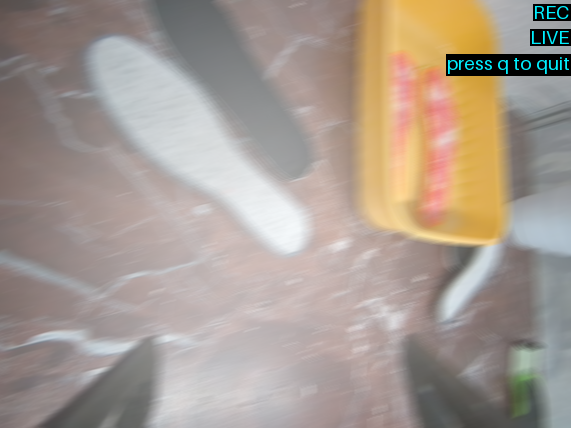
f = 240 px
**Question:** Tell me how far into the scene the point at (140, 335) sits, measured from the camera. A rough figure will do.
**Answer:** roughly 20 centimetres

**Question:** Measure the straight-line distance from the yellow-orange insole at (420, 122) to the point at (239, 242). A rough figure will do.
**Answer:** roughly 33 centimetres

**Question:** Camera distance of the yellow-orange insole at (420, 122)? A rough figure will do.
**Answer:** roughly 37 centimetres

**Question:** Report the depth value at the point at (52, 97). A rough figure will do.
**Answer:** roughly 19 centimetres

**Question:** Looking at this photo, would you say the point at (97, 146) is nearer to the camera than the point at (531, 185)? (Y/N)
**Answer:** Y

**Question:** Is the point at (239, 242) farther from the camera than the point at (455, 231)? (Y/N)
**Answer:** N

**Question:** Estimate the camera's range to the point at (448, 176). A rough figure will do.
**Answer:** roughly 38 centimetres

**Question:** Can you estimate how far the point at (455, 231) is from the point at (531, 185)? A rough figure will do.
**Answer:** roughly 40 centimetres

